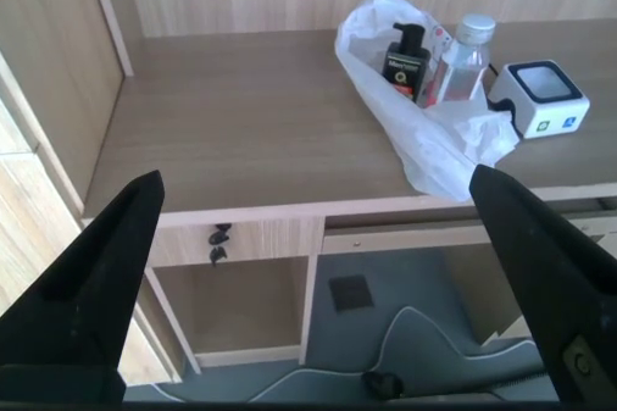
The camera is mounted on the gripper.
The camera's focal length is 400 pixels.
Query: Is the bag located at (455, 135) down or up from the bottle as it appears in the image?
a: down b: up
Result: a
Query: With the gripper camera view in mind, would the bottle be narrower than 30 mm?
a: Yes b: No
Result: b
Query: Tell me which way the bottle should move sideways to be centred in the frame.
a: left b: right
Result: a
